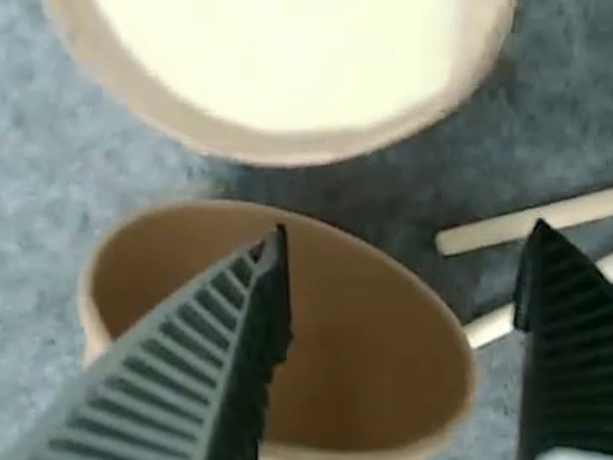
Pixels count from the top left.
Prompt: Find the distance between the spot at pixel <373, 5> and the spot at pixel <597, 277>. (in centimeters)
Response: roughly 7.6 cm

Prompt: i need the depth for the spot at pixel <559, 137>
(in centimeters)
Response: roughly 15.7 cm

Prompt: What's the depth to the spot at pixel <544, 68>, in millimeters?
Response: roughly 154 mm

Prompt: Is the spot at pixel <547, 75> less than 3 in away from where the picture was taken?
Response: no

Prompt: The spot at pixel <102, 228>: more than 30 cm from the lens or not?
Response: no

